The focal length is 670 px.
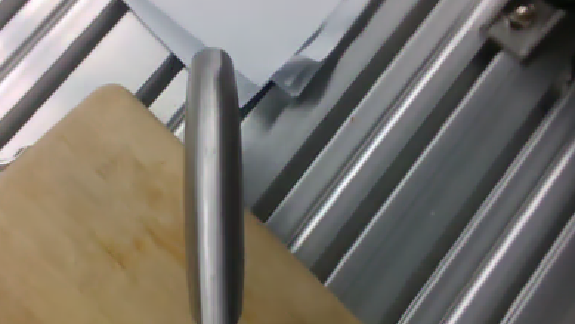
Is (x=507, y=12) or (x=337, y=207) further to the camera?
(x=507, y=12)

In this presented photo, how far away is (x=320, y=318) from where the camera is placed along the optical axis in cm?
29.4

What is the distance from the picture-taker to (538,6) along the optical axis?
34.7cm

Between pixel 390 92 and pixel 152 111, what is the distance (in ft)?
0.39

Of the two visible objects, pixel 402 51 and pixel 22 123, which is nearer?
pixel 22 123

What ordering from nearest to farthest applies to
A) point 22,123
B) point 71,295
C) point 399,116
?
point 71,295 → point 22,123 → point 399,116

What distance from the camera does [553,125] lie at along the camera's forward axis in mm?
349

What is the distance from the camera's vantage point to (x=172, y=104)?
32.1 cm

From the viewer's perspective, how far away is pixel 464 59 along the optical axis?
0.35m

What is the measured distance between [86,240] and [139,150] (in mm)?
46

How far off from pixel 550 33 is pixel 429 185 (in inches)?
4.14

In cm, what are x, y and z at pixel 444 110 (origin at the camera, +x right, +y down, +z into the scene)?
(7.8, -2.6, 34.2)

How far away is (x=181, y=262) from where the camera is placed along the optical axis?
290mm

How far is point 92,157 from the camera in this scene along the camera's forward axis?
29.4 cm

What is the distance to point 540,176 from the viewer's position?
34.2 centimetres

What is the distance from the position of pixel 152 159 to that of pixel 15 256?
0.07m

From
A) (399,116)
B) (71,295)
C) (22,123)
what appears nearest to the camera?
(71,295)

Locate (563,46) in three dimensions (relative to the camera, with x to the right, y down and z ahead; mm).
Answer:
(141, -59, 359)

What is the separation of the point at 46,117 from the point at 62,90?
15mm

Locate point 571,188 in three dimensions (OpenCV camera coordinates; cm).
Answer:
(13.9, 1.3, 34.3)

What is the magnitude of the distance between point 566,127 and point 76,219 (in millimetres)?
244

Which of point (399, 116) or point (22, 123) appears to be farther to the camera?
point (399, 116)

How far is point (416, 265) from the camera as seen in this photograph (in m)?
0.32
